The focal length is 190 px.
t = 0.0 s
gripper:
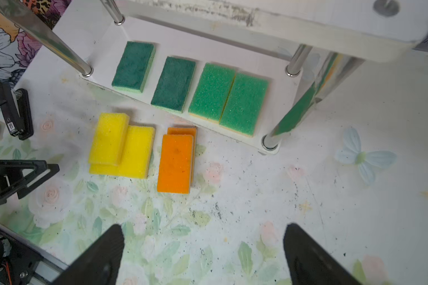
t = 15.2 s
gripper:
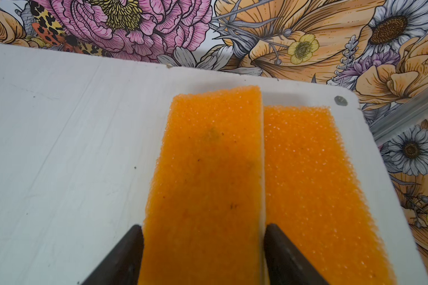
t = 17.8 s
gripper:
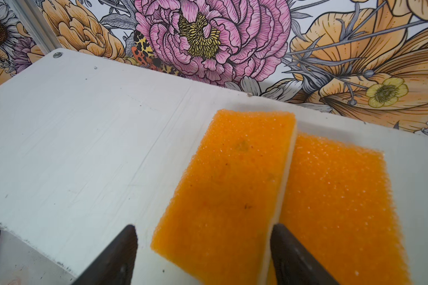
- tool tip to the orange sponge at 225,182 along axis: 3.4 centimeters.
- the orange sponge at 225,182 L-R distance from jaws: Right by 1.6 centimeters.
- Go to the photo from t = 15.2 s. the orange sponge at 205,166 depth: 11.7 centimeters.
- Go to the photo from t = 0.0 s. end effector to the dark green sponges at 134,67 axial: 38.0 centimeters.
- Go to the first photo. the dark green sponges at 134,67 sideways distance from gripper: Left by 15.3 centimeters.
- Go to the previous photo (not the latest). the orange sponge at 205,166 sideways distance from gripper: Right by 0.2 centimeters.
